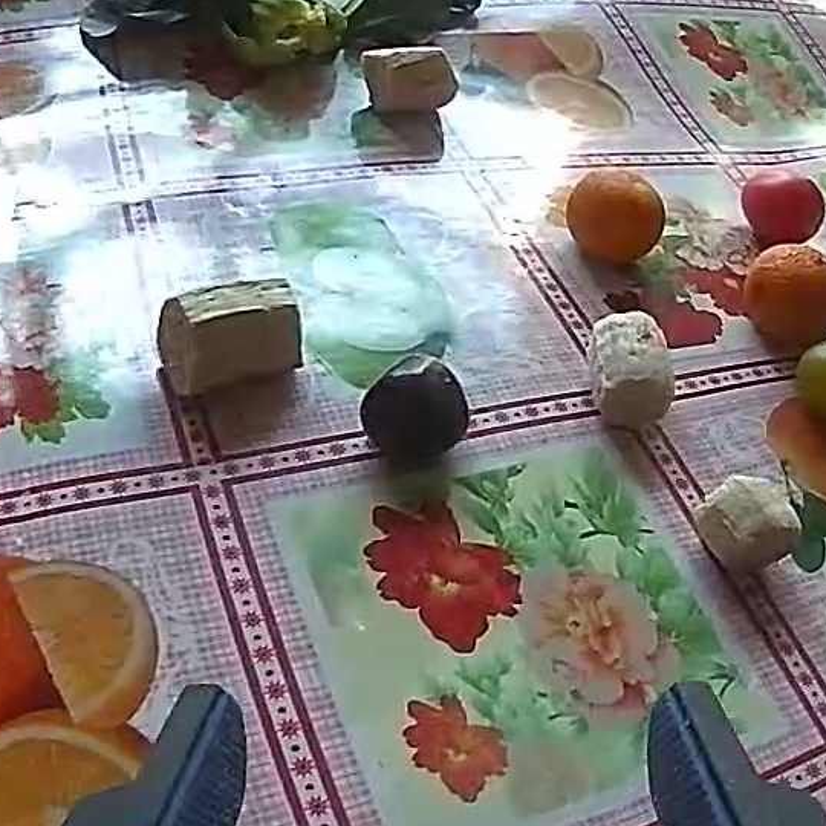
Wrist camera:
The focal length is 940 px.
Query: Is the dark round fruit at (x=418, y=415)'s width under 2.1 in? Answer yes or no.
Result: Yes
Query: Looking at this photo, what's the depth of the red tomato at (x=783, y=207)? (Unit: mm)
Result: 339 mm
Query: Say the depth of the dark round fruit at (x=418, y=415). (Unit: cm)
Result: 23.7 cm
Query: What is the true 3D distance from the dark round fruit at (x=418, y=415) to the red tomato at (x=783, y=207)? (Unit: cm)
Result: 19.3 cm
